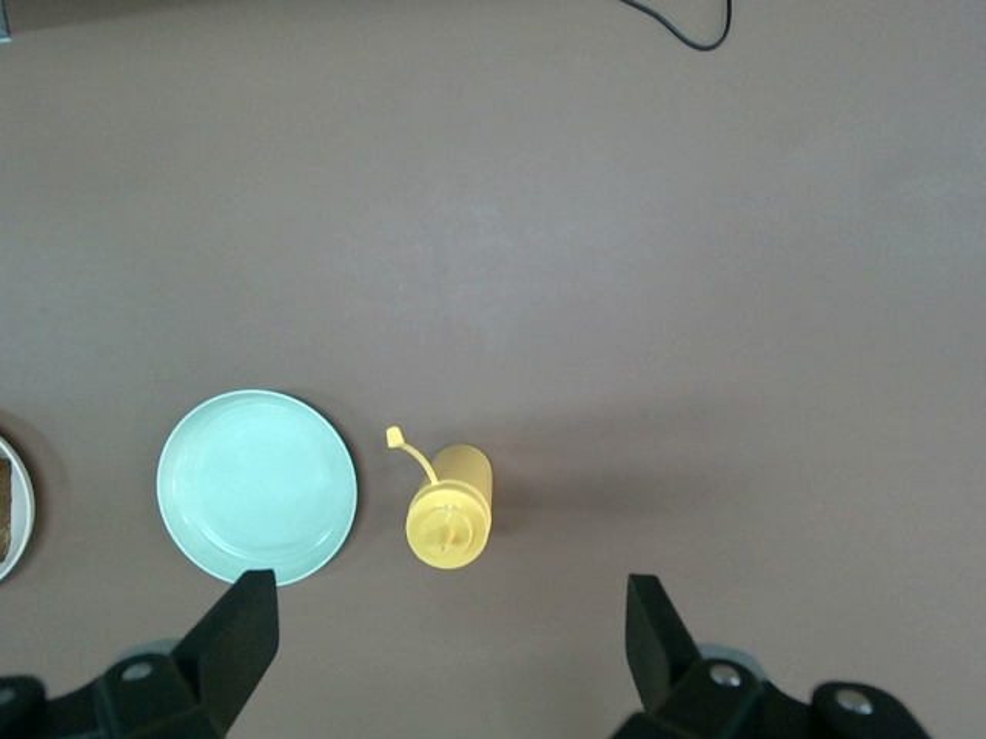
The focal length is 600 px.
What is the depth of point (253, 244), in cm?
58.9
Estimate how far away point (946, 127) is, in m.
0.569
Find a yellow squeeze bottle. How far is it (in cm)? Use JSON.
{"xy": [450, 514], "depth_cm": 43.3}
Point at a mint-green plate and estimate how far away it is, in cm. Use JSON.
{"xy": [254, 470], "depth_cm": 59.9}
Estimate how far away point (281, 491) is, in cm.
60.1
